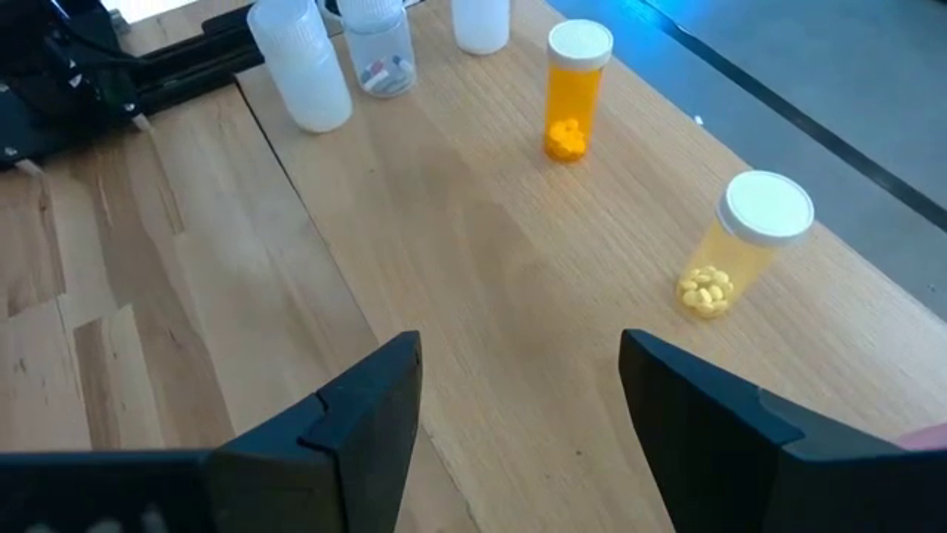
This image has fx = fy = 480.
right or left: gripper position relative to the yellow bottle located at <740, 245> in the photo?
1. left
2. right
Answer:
1
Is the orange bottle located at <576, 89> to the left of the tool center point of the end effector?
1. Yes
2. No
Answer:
2
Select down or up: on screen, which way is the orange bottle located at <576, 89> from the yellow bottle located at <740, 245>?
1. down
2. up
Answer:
2
